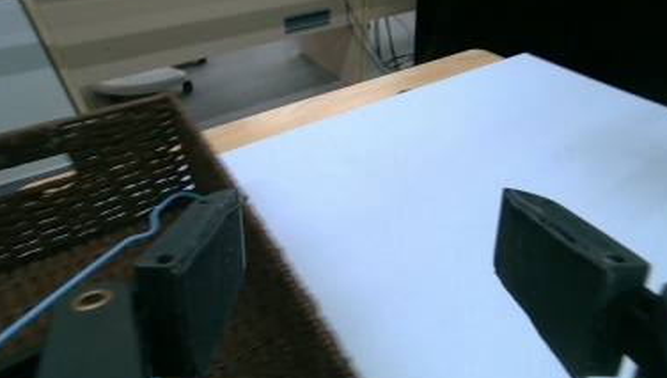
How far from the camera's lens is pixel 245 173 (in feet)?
1.439

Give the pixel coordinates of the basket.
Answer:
(61, 165)

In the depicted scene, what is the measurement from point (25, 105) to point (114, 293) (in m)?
1.437

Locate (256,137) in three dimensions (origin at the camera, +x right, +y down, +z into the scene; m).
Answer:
(-0.105, -0.070, 0.524)

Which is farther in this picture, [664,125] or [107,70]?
[107,70]

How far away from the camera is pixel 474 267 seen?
0.335 metres

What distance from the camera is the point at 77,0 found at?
44.26 inches

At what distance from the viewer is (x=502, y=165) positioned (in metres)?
0.444

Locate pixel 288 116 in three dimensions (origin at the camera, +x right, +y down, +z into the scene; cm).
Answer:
(-6.6, -10.7, 56.5)

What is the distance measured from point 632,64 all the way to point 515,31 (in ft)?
1.111

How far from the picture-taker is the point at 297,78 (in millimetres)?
1951

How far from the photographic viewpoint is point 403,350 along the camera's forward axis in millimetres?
279

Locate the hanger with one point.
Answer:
(87, 272)

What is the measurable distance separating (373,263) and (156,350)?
28.0cm

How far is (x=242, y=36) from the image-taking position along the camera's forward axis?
1.441 m

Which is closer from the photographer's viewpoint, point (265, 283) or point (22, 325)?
point (265, 283)

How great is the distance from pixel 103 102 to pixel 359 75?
1.196 m

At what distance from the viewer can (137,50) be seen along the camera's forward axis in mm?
1282
